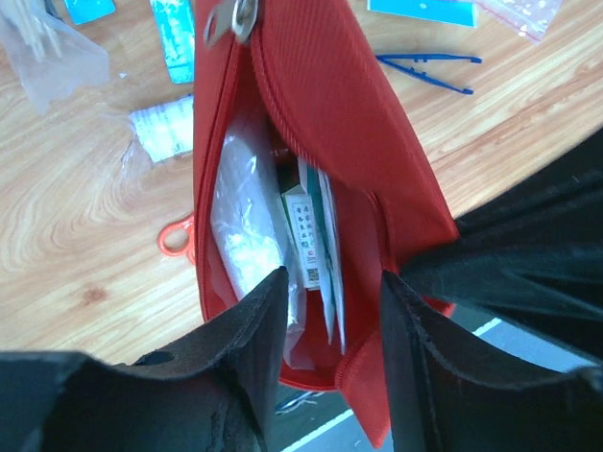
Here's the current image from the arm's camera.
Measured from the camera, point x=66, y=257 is 12.1 inches away.
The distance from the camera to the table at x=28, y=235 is 11.6 inches.
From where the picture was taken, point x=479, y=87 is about 13.4 inches away.
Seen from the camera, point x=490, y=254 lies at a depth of 4.3 inches.
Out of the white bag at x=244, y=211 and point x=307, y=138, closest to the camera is point x=307, y=138.
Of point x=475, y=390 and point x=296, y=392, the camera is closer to point x=475, y=390.
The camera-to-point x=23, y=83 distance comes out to 10.1 inches.
